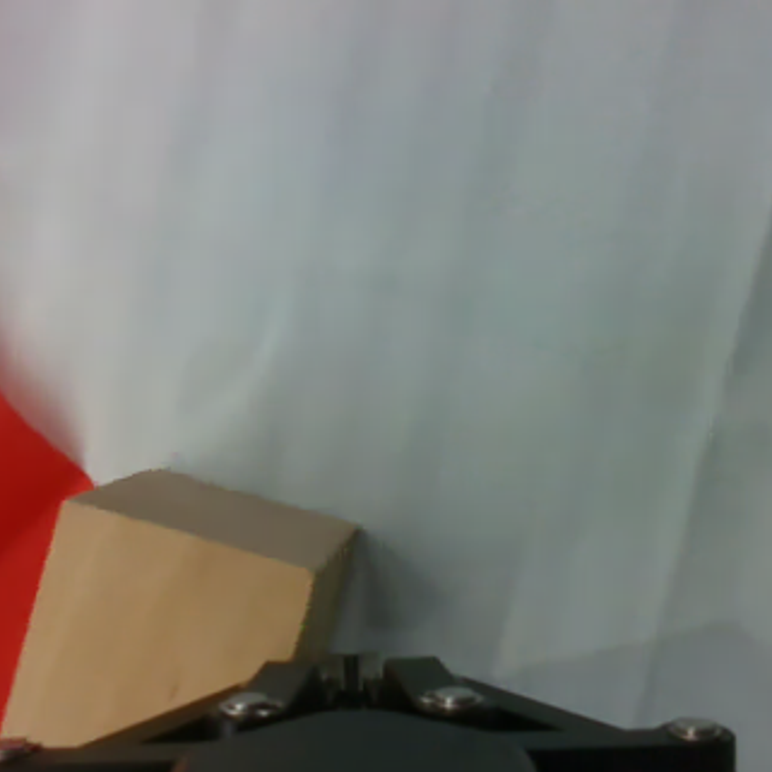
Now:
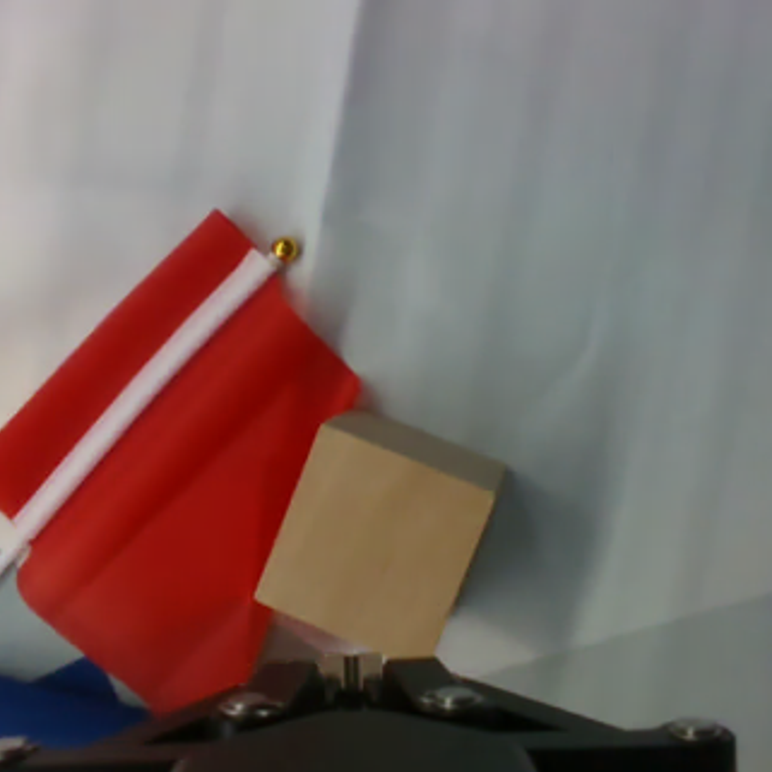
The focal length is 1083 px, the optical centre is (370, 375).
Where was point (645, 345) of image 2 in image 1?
[329, 340]
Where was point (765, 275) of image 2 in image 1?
[481, 259]
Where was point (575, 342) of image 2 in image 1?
[242, 332]
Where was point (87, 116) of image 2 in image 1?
out of view
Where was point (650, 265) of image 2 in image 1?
[339, 238]
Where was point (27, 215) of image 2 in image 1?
out of view
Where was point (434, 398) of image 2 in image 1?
[60, 394]
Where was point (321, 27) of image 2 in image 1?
out of view
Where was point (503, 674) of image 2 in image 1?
hidden
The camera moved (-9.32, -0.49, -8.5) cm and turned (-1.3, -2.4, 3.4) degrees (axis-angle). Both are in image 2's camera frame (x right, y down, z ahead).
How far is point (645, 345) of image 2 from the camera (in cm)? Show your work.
Same point in image 1: (329, 340)
Lens distortion: small
Corrected for the turn = (329, 340) rotated by (1.3, 2.4, -3.4) degrees = (372, 317)
Shift in x = 372 - 645 = -273 px
Pixels from centre = 372 - 370 = 2 px
Depth = (focal length * move right - pixels from centre * move ahead) / shift = (1083 * (-9.32) - 2 * (-8.5)) / (-273) = (-10093.56 - (-17)) / (-273) = -10076.56 / (-273) = 36.9 cm
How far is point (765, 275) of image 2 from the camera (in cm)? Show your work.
Same point in image 1: (481, 259)
Lens distortion: small
Corrected for the turn = (481, 259) rotated by (1.3, 2.4, -3.4) degrees = (520, 226)
Shift in x = 520 - 765 = -245 px
Pixels from centre = 520 - 370 = 150 px
Depth = (focal length * move right - pixels from centre * move ahead) / shift = (1083 * (-9.32) - 150 * (-8.5)) / (-245) = (-10093.56 - (-1275)) / (-245) = -8818.56 / (-245) = 36.0 cm
